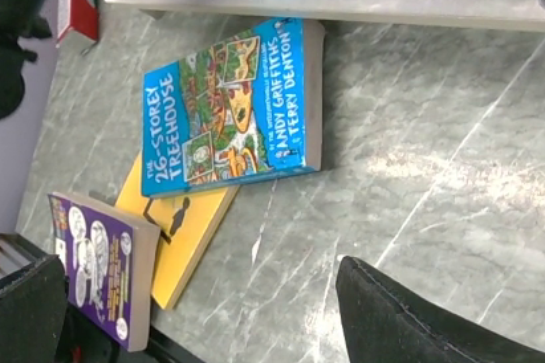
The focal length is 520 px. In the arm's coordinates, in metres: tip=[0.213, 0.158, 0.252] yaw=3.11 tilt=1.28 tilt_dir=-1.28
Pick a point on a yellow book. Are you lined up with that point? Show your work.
Yellow book: pixel (188, 217)
Going straight down, the gripper lands at: (504, 308)
Offset right in the picture ≈ -0.267 m
Offset up in the picture ≈ 0.099 m
Picture right, in the arm's axes = (cos(yaw), sin(yaw)) = (cos(3.11), sin(3.11)) = (-1.000, 0.032)
Picture up, in the arm's axes = (-sin(yaw), cos(yaw)) = (-0.032, -1.000)
Move = offset right * picture right + offset up * picture up = -0.267 * (-1.000, 0.032) + 0.099 * (-0.032, -1.000) = (0.264, -0.108) m
Goal = tip + move = (0.213, 0.158) + (0.264, -0.108) = (0.477, 0.050) m
Length of the move = sqrt(0.264^2 + (-0.108)^2) = 0.285 m
Lined up (within 0.02 m)? 0.285 >= 0.02, so no
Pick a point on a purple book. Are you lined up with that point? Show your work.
Purple book: pixel (106, 247)
Going straight down, the gripper lands at: (504, 308)
Offset right in the picture ≈ -0.372 m
Offset up in the picture ≈ 0.080 m
Picture right, in the arm's axes = (cos(yaw), sin(yaw)) = (cos(3.11), sin(3.11)) = (-1.000, 0.032)
Picture up, in the arm's axes = (-sin(yaw), cos(yaw)) = (-0.032, -1.000)
Move = offset right * picture right + offset up * picture up = -0.372 * (-1.000, 0.032) + 0.080 * (-0.032, -1.000) = (0.369, -0.092) m
Goal = tip + move = (0.213, 0.158) + (0.369, -0.092) = (0.582, 0.066) m
Length of the move = sqrt(0.369^2 + (-0.092)^2) = 0.380 m
Lined up (within 0.02 m)? 0.380 >= 0.02, so no
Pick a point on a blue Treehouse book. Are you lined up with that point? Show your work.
Blue Treehouse book: pixel (232, 111)
Going straight down, the gripper lands at: (504, 308)
Offset right in the picture ≈ -0.183 m
Offset up in the picture ≈ 0.174 m
Picture right, in the arm's axes = (cos(yaw), sin(yaw)) = (cos(3.11), sin(3.11)) = (-1.000, 0.032)
Picture up, in the arm's axes = (-sin(yaw), cos(yaw)) = (-0.032, -1.000)
Move = offset right * picture right + offset up * picture up = -0.183 * (-1.000, 0.032) + 0.174 * (-0.032, -1.000) = (0.177, -0.180) m
Goal = tip + move = (0.213, 0.158) + (0.177, -0.180) = (0.390, -0.022) m
Length of the move = sqrt(0.177^2 + (-0.180)^2) = 0.252 m
Lined up (within 0.02 m)? 0.252 >= 0.02, so no
